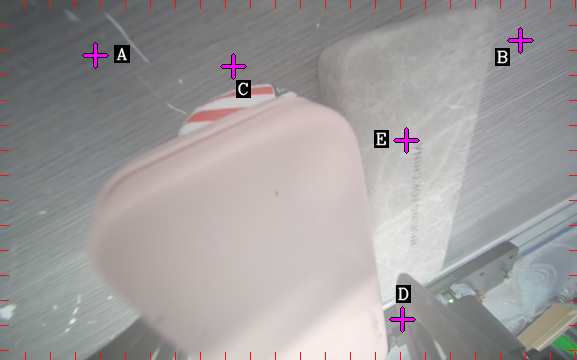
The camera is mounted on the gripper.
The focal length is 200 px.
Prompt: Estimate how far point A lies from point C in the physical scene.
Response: 4.9 centimetres

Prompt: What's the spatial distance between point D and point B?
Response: 16.9 centimetres

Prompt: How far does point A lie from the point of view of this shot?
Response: 7.4 centimetres

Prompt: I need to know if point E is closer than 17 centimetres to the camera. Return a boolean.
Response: True

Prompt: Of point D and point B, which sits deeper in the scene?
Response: Point B

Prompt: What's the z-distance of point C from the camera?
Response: 8.8 centimetres

